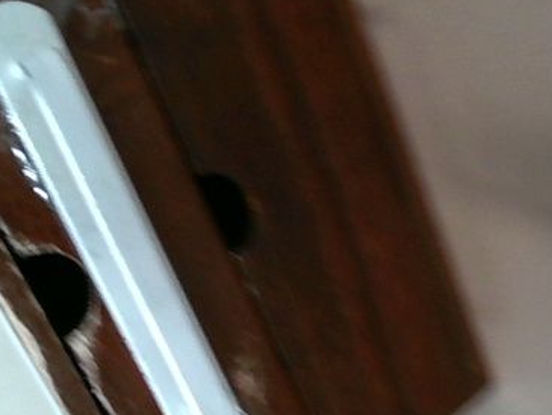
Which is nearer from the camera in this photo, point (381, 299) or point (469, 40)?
point (469, 40)

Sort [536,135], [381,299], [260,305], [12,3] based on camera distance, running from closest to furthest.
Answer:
[12,3] → [536,135] → [260,305] → [381,299]

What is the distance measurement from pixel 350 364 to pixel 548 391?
0.377ft

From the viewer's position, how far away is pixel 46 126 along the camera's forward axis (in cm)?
22.2

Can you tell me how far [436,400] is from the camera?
1.145 feet

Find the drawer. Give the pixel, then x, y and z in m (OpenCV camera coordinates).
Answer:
(247, 137), at (-0.013, -0.032, 0.274)

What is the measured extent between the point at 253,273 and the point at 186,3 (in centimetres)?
12.5

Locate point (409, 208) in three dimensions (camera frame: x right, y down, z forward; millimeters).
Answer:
(74, 1, 325)

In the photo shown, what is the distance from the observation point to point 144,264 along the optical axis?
0.241 m

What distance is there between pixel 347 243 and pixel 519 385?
145 millimetres

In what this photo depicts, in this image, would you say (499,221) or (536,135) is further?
(499,221)

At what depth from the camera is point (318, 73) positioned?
0.291m

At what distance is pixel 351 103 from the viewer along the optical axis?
0.989 ft

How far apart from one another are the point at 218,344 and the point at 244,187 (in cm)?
7.5

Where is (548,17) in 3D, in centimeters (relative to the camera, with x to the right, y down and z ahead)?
(10.3, -7.2, 22.3)

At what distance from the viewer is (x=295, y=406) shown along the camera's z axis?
0.997 ft

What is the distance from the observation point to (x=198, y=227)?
0.264 m

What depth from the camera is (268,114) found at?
0.915 feet
